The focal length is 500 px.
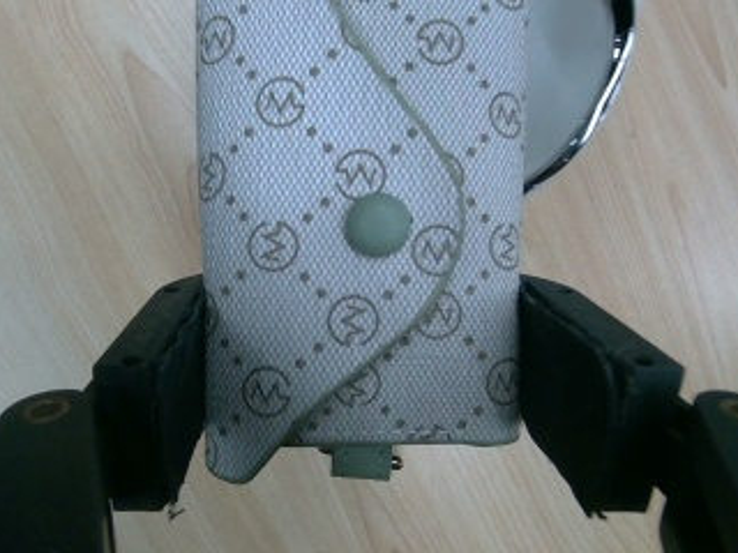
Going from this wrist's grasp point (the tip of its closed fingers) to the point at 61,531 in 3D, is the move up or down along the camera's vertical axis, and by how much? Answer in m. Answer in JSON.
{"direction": "down", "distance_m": 0.018}

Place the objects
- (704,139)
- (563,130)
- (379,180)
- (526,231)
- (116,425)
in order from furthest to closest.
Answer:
(704,139) → (526,231) → (563,130) → (379,180) → (116,425)

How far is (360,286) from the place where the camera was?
0.277 ft

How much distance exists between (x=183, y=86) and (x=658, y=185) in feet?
0.830

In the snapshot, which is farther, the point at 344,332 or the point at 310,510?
the point at 310,510

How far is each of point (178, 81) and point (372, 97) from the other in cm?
17.1

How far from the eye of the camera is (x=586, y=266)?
278 mm

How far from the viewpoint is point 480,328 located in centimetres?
8.8

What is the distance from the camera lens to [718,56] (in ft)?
0.967

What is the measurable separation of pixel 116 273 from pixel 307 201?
170 millimetres

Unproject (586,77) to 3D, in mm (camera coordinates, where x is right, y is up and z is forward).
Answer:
(66, 61, 159)

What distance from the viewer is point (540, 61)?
17.8cm

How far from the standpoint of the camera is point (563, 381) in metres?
0.080

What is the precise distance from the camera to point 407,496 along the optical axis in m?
0.257

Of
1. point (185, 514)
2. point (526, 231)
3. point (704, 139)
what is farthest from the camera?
point (704, 139)

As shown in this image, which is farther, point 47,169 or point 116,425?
point 47,169

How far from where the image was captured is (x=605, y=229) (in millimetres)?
280

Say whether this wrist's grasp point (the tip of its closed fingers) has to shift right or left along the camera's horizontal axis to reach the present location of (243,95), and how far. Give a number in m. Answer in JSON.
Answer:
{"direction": "left", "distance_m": 0.018}

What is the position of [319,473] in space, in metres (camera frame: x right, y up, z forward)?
(-0.025, -0.097, 0.245)

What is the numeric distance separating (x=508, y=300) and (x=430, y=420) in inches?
0.98

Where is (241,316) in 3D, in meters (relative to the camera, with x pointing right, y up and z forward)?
(-0.022, -0.007, 0.083)

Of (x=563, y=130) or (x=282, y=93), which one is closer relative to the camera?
(x=282, y=93)

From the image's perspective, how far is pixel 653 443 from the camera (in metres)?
0.071

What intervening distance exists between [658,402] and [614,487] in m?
0.014

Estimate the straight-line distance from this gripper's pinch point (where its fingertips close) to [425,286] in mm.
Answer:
30

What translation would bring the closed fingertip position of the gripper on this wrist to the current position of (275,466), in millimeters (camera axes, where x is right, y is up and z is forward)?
(-43, -86, 127)

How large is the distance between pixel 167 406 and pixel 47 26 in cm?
21.7
